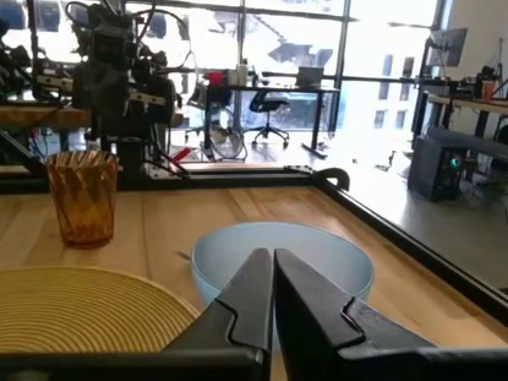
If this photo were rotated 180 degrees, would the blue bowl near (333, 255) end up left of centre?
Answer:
Yes.
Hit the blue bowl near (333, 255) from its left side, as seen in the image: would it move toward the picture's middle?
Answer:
No.
